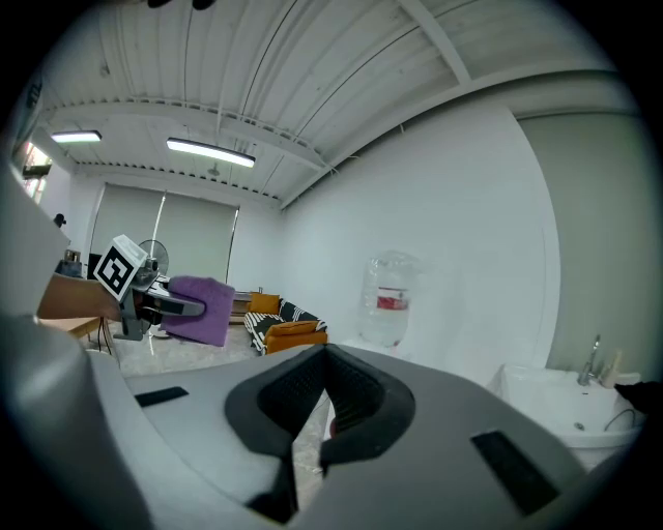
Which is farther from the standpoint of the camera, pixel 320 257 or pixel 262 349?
pixel 320 257

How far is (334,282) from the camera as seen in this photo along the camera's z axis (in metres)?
1.765

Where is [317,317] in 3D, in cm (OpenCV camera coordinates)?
(-16.2, 65.4, 191.8)

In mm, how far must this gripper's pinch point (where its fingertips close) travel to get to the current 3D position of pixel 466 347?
1041

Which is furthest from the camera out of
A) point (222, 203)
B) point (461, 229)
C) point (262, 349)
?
point (222, 203)

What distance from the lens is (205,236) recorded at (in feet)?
8.953

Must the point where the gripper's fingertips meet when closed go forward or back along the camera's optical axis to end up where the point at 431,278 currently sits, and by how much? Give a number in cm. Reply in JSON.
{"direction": "forward", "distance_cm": 81.4}

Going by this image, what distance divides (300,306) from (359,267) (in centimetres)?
125.9

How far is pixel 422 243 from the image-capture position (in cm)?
101.1

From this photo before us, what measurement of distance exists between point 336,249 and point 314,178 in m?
1.281

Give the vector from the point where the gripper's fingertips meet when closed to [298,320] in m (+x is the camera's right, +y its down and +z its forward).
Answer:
(-0.433, 0.714, 1.992)

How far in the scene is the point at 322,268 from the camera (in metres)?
1.980

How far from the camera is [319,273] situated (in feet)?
6.636

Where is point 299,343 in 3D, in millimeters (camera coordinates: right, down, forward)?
(-311, 793, 1489)

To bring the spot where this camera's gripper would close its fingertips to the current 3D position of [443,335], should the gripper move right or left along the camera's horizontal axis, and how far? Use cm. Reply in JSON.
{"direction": "right", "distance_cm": 69.8}

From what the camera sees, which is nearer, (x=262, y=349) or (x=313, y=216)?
(x=262, y=349)

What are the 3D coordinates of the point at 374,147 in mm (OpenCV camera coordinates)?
(505, -1356, 1511)

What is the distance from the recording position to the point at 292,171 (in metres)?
2.387

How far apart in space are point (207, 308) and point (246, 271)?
10.680ft

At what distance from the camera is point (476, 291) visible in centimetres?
68.7

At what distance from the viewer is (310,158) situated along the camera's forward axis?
1850 millimetres

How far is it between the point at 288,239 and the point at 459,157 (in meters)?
2.930

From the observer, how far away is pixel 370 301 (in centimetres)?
72.7

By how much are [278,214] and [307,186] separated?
1.331m

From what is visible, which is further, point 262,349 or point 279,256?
point 279,256

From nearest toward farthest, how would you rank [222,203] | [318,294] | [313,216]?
[318,294] → [313,216] → [222,203]

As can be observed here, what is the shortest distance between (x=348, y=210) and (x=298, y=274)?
4.271 ft
